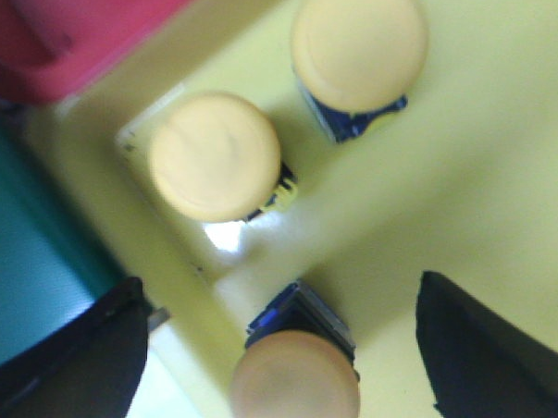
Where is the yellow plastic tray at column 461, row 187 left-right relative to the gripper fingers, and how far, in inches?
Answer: 3.0 inches right
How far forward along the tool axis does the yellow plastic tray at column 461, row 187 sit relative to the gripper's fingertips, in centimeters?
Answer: 8.9 centimeters
